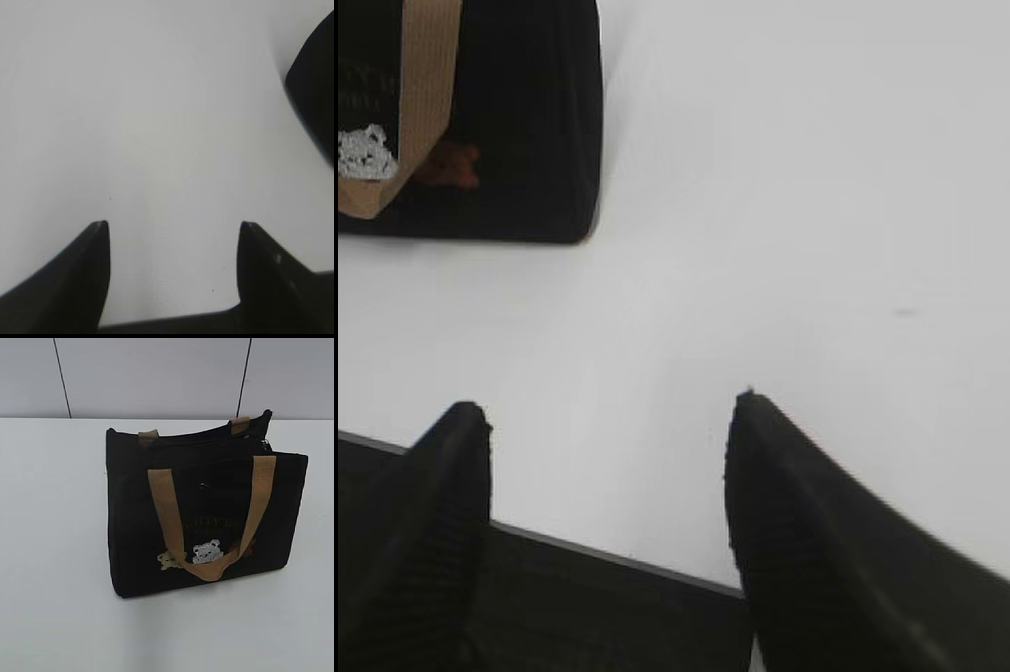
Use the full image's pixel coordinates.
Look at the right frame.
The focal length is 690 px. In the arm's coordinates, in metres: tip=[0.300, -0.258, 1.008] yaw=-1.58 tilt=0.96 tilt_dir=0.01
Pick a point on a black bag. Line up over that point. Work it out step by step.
Black bag: at (505, 111)
Going straight down, the gripper lands at: (613, 620)
Error right in the picture ≈ -0.054 m
Error up in the picture ≈ 0.232 m
Picture right, in the arm's axes = (cos(yaw), sin(yaw)) = (cos(-1.58), sin(-1.58)) = (-0.009, -1.000)
Picture up, in the arm's axes = (-sin(yaw), cos(yaw)) = (1.000, -0.009)
Move = error right × picture right + error up × picture up = -0.054 × (-0.009, -1.000) + 0.232 × (1.000, -0.009) = (0.232, 0.052) m
Target = tip + move = (0.300, -0.258) + (0.232, 0.052) = (0.532, -0.206) m
Distance to move = √(0.232² + 0.052²) = 0.238 m
Lined up before moving (within 0.02 m)? 0.238 ≥ 0.02, so no
